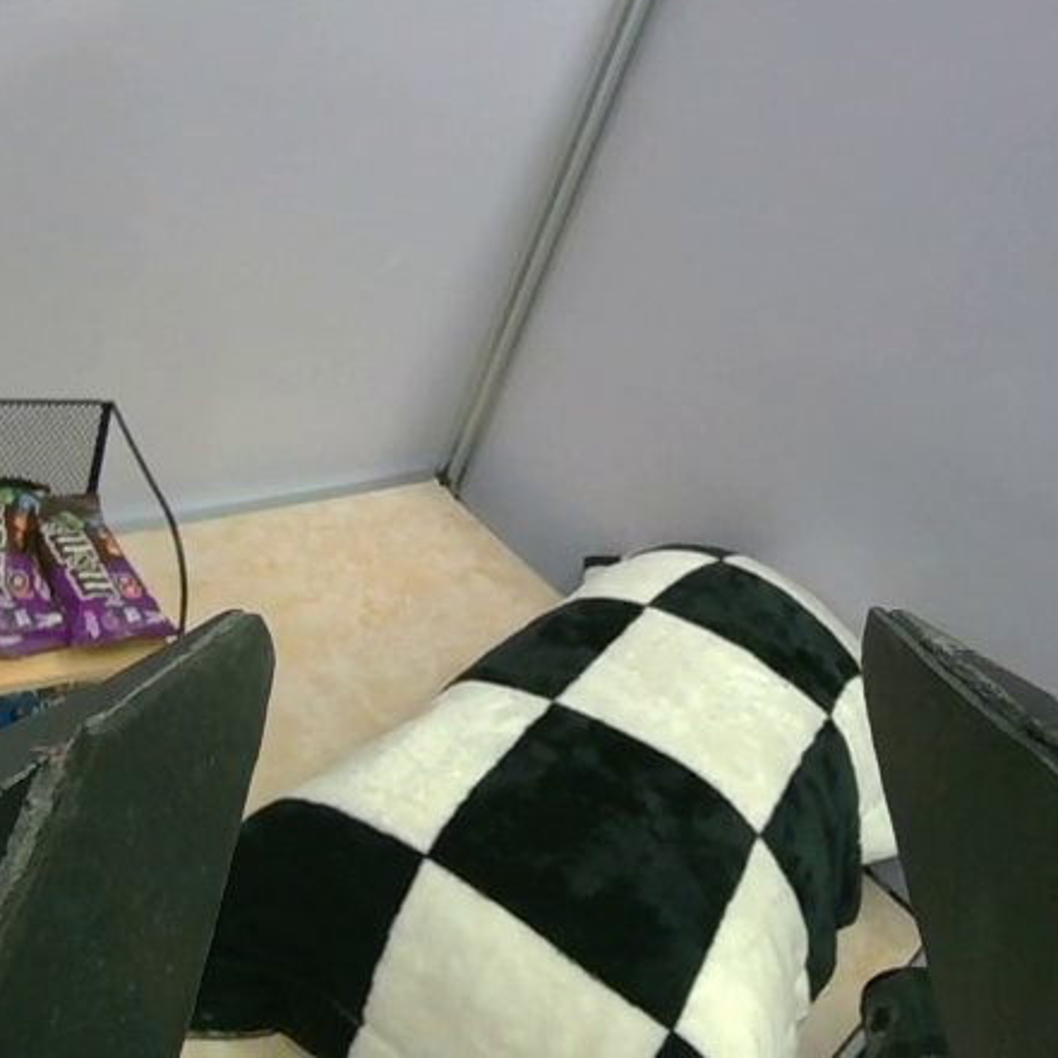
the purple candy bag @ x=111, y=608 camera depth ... 59.7 centimetres
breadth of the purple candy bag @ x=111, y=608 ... 4.7 centimetres
